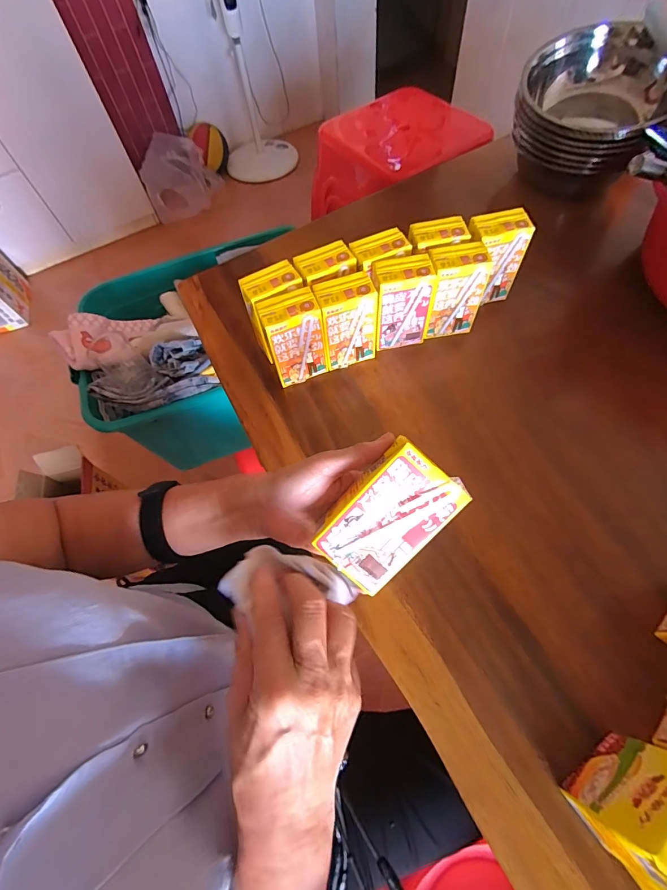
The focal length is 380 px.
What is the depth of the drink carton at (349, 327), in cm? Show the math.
Opposite edges: (341, 277), (361, 362)
Actual size ≈ 10.4 cm
Size in the image = √((361 − 341)² + (362 − 277)²) = 87 px
Depth = focal length × actual size / size in the image = 380 × 10.4 / 87 = 45.4 cm
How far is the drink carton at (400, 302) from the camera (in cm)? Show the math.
Opposite edges: (403, 257), (408, 345)
Actual size ≈ 10.8 cm
Size in the image = √((408 − 403)² + (345 − 257)²) = 88 px
Depth = focal length × actual size / size in the image = 380 × 10.8 / 88 = 46.6 cm
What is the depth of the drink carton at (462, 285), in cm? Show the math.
Opposite edges: (461, 243), (456, 335)
Actual size ≈ 11.2 cm
Size in the image = √((461 − 456)² + (335 − 243)²) = 92 px
Depth = focal length × actual size / size in the image = 380 × 11.2 / 92 = 46.3 cm
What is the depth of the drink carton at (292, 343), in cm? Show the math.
Opposite edges: (282, 294), (310, 378)
Actual size ≈ 10.4 cm
Size in the image = √((310 − 282)² + (378 − 294)²) = 89 px
Depth = focal length × actual size / size in the image = 380 × 10.4 / 89 = 44.4 cm
